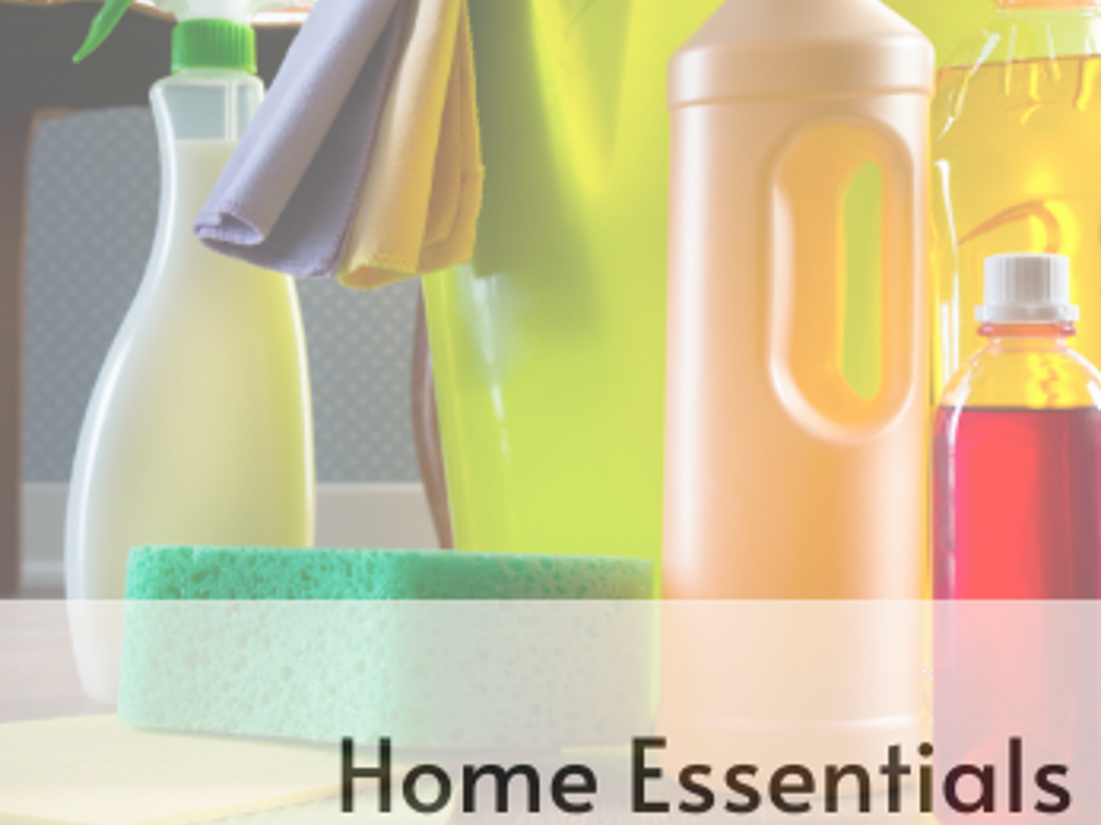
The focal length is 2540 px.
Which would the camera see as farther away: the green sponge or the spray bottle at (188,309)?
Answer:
The spray bottle is further away.
